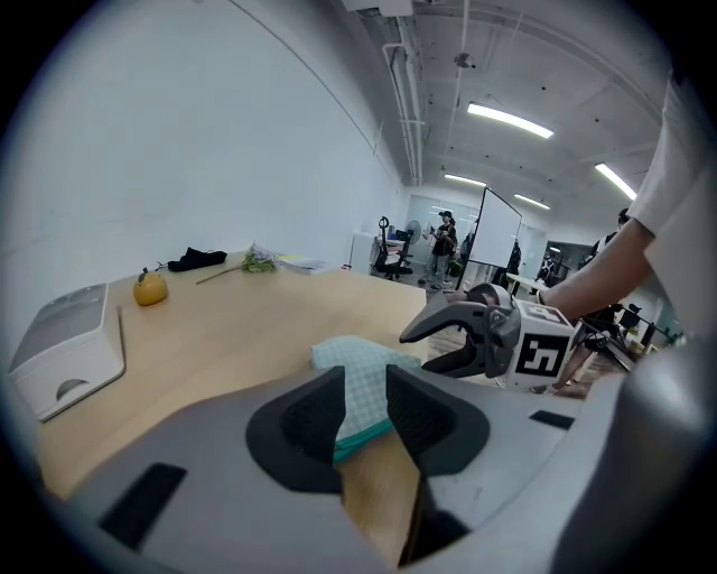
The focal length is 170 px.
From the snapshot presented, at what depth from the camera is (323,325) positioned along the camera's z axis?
1.198 feet

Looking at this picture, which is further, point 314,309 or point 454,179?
point 454,179

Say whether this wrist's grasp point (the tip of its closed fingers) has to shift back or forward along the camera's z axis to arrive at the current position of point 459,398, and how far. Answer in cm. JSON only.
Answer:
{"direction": "back", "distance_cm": 5.4}

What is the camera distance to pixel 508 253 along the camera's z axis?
2.122 m

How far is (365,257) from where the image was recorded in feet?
8.113

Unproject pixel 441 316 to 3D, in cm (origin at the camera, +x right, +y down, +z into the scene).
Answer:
(9.7, 3.8, 19.4)

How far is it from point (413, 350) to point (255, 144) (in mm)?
1204

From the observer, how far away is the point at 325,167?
1.343 meters

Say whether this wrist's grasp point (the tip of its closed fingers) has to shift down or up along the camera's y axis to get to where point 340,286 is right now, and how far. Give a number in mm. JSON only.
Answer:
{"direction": "up", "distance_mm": 50}

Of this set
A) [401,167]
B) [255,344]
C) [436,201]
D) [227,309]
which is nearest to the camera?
[255,344]

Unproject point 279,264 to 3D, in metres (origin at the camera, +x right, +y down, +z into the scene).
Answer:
(-0.347, -0.090, 0.668)

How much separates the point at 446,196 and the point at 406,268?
350.7 cm

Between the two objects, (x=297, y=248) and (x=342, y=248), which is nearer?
(x=297, y=248)

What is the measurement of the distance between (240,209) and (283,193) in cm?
36.1

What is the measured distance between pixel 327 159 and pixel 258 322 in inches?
62.87

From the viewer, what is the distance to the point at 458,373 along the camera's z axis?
19.9cm

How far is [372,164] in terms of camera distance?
229.9 cm

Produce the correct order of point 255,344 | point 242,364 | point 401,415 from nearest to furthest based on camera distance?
point 401,415
point 242,364
point 255,344

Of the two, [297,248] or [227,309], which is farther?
[297,248]

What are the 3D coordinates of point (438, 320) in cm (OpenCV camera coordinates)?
(9.4, 4.3, 19.6)

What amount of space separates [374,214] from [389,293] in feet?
9.054

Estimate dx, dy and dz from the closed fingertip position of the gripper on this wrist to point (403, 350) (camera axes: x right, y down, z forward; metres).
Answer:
(0.077, 0.079, 0.217)

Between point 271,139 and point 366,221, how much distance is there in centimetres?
208.1

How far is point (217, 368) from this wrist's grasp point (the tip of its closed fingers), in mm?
254

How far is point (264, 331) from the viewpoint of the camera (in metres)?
0.306

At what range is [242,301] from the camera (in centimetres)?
39.0

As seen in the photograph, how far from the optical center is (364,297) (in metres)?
0.546
